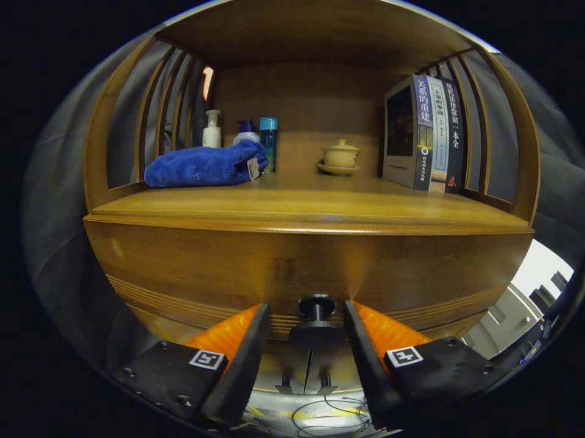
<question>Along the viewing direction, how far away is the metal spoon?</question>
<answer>not in this picture</answer>
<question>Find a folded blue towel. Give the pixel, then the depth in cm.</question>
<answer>(202, 165), 23.6 cm</answer>
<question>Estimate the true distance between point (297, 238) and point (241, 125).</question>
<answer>approx. 40.9 cm</answer>
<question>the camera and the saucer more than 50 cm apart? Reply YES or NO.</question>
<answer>NO</answer>
